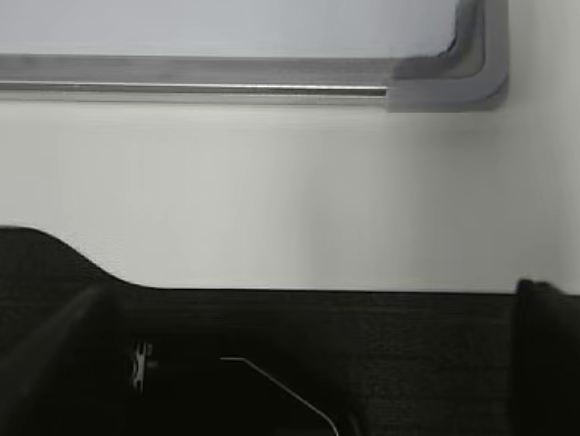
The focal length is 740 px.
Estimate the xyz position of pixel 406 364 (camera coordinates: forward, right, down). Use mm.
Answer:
(994, 156, 196)

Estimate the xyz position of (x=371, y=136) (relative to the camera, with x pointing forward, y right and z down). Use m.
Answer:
(0.288, 0.032, -0.032)

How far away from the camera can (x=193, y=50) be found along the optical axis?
296mm

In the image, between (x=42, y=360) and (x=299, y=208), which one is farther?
(x=299, y=208)

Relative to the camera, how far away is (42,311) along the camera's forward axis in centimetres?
108.1

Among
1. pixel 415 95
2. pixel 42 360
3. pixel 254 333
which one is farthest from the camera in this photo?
pixel 254 333

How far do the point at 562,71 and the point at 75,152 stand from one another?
0.196m

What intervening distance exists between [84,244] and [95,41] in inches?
3.25

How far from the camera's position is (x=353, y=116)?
290 millimetres

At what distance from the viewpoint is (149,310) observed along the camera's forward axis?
1.040 metres

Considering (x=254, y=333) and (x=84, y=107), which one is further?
(x=254, y=333)

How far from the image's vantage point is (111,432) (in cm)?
11.6

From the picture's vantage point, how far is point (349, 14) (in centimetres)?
28.8

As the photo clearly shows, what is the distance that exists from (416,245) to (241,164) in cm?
7.6

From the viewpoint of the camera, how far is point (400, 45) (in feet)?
0.925

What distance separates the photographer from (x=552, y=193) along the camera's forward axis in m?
0.277

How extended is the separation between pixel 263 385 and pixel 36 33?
0.723m

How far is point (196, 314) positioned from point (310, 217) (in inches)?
29.93

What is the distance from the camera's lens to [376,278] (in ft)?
0.933

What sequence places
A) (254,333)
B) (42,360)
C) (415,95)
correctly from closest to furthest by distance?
(42,360) → (415,95) → (254,333)

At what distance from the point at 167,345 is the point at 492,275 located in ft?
2.613

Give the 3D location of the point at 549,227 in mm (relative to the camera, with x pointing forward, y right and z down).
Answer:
(276, 98, 4)
